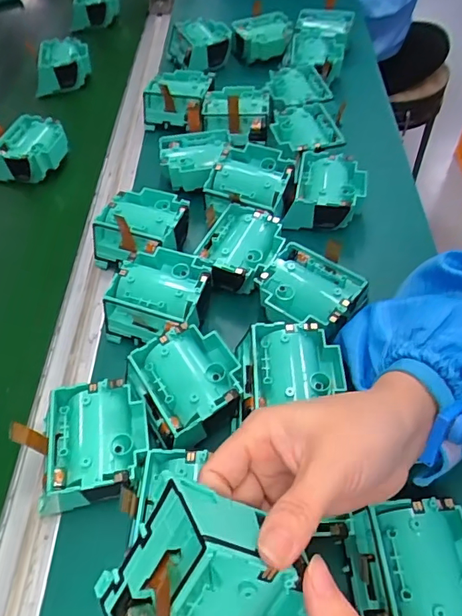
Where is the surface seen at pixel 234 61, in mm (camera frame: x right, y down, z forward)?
(4, -341, 661)

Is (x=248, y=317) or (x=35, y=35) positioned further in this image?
(x=35, y=35)

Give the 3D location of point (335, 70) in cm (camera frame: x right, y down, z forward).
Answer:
(12.8, -29.1, 58.4)

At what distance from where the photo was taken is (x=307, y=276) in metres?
0.385

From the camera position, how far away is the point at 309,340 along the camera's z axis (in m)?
0.354

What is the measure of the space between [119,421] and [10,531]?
0.336 feet

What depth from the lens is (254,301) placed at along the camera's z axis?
417 mm

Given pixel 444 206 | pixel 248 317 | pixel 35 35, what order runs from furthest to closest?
1. pixel 444 206
2. pixel 35 35
3. pixel 248 317

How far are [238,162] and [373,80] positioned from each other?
63.8 cm

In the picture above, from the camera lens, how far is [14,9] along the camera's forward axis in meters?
0.885

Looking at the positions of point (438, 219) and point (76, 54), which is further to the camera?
point (438, 219)

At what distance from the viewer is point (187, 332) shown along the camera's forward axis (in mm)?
355

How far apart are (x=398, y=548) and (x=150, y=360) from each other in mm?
195

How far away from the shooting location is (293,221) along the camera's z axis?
45.5cm

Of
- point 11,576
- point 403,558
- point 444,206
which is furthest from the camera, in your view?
point 444,206

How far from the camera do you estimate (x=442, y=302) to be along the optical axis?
1.012 ft

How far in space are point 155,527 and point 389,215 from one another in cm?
95.2

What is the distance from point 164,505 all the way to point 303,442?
6.7cm

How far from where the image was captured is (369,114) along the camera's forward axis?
0.960 m

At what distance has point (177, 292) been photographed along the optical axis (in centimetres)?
37.8

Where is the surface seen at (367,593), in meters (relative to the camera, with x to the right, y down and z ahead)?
(0.078, 0.163, 0.273)

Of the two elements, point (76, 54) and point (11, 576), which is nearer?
point (11, 576)

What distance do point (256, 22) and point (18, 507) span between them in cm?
62.6
